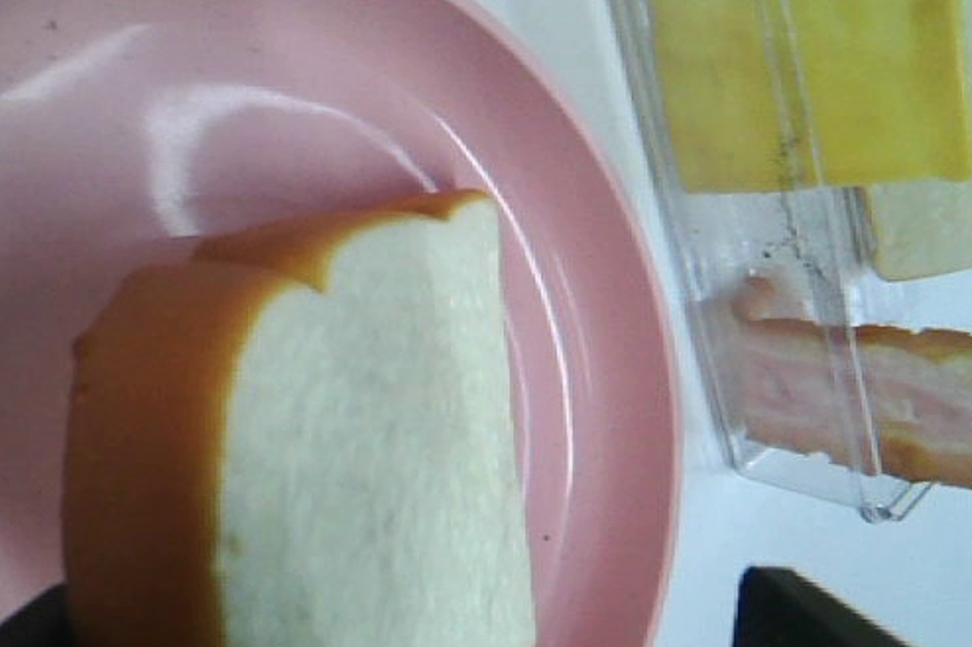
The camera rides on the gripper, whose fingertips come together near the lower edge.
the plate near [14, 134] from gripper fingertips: 11 centimetres
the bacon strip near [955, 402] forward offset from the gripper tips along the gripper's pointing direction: 12 centimetres
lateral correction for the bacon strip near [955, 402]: right
